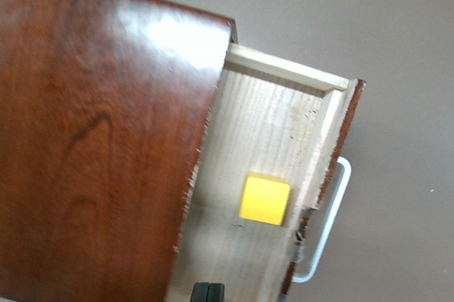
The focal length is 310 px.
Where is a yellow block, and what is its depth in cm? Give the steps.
Position in the image: (266, 192)
Endpoints: (244, 194), (286, 203)
Size in the image = √((286 - 244)² + (203 - 194)²) = 43 px
Real size ≈ 4.9 cm
Distance from the camera = focal length × real size / size in the image = 310 × 4.9 / 43 = 35.3 cm
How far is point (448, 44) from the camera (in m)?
0.461
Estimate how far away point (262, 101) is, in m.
0.378
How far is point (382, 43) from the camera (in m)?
0.468
